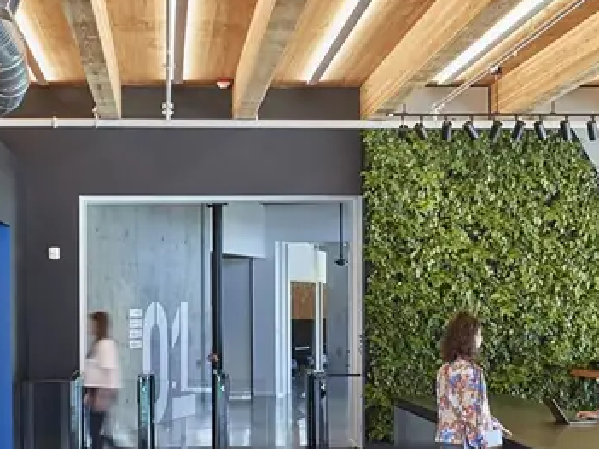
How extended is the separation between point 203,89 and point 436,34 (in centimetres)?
391

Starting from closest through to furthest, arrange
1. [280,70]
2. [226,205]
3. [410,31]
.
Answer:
[410,31], [280,70], [226,205]

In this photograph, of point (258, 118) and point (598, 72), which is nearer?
point (598, 72)

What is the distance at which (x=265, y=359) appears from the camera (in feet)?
49.9

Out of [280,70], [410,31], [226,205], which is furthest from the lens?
[226,205]

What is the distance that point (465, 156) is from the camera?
11.6 meters

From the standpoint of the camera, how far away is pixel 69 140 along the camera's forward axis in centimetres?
1126

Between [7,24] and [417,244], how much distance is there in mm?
5099

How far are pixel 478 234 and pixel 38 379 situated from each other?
414cm

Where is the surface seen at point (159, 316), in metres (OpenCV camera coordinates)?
(-1.51, 0.99, 13.57)

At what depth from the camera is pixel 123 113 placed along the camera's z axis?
11.3m

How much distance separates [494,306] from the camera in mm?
11487

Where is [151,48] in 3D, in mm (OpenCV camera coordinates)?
(-1149, -1348, 9853)

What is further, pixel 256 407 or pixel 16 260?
pixel 256 407

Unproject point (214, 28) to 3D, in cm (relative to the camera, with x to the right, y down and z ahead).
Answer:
(-62, -139, 917)

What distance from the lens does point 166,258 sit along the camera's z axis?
13.5 metres

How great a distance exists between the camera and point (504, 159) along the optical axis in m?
11.6

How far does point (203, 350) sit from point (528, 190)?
438 cm

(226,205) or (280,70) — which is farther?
(226,205)

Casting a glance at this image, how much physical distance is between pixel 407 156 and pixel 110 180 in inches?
104

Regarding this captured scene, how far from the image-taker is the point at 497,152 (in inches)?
458

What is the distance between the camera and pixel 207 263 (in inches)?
540

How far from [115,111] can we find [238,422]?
4503 millimetres
